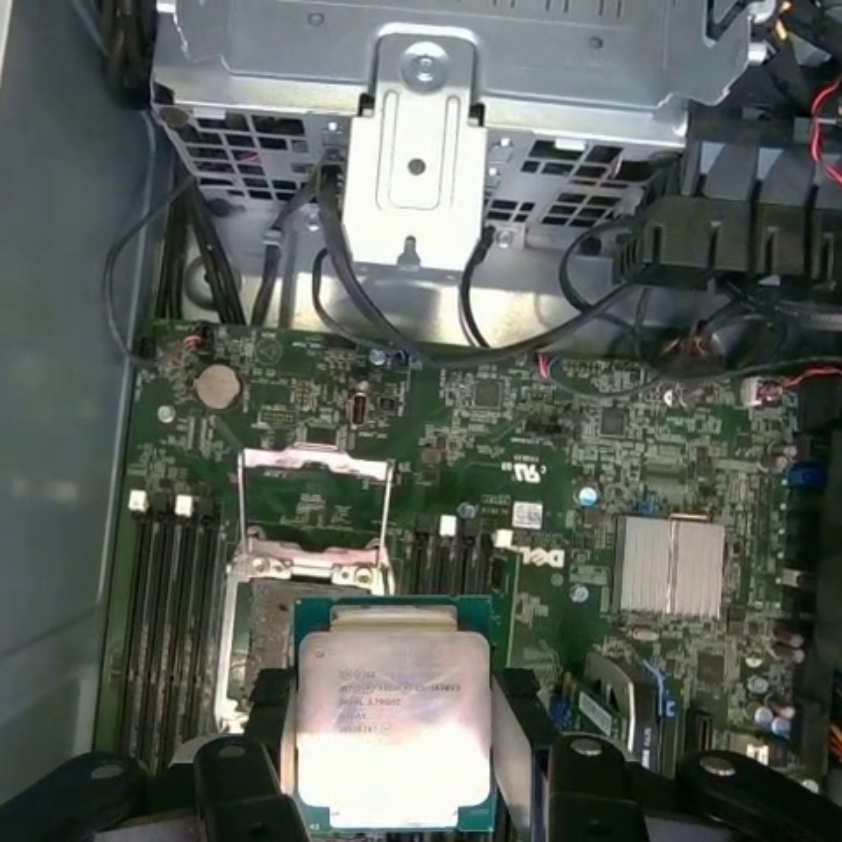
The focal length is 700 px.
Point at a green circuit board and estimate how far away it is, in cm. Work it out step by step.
Position in the image: (539, 469)
Opposite edges: (117, 539), (782, 556)
Size in pixels = √((782 - 117)² + (556 - 539)²) = 665 px
Actual size ≈ 30.1 cm
Depth = focal length · actual size / size in pixels = 700 · 30.1 / 665 = 31.7 cm
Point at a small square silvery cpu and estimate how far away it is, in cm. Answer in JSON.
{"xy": [393, 688], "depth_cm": 15.0}
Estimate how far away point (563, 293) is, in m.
0.312
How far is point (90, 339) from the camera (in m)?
0.273
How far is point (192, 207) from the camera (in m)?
0.330
